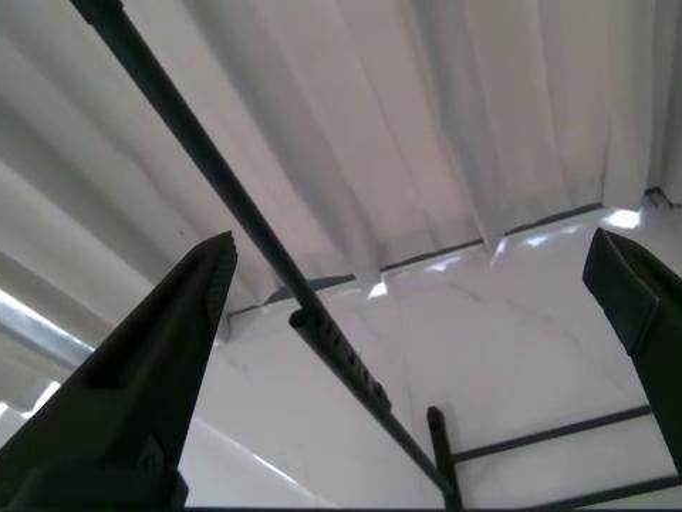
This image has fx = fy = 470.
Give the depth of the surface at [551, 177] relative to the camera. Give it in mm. Approximately 1290 millimeters
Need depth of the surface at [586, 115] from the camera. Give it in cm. Approximately 116.5 centimeters
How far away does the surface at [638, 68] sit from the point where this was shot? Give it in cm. Approximately 101.5 centimeters
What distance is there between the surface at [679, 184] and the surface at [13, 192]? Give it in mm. Approximately 1640 millimeters
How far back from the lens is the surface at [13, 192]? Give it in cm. Approximately 108.1 centimeters
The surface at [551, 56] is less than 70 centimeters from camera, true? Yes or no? No
